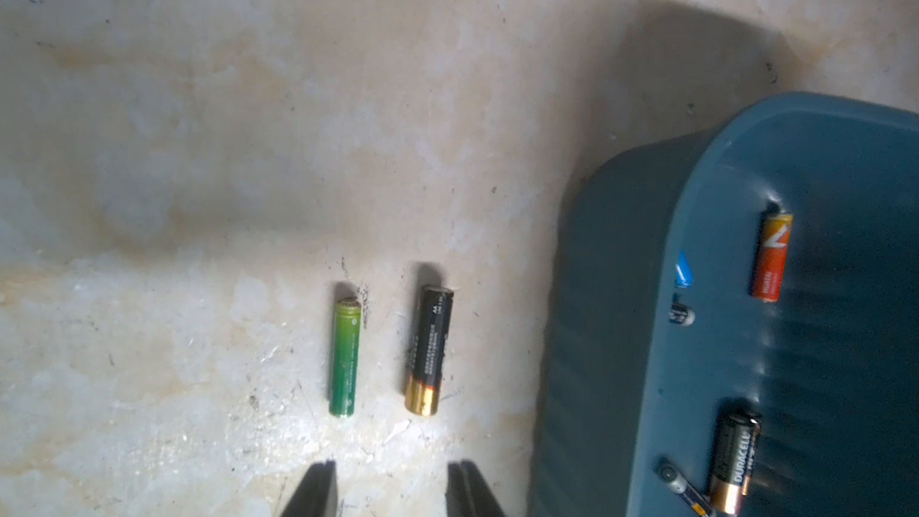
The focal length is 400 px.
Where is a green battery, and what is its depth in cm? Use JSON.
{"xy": [346, 320], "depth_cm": 15.4}
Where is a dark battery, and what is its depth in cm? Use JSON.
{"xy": [434, 310], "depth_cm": 15.9}
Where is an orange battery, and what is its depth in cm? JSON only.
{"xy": [778, 223], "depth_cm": 20.5}
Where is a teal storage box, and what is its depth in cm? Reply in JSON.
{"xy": [843, 360], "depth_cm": 19.8}
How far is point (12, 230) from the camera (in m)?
0.132
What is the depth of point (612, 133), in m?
0.184
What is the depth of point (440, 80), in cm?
16.1
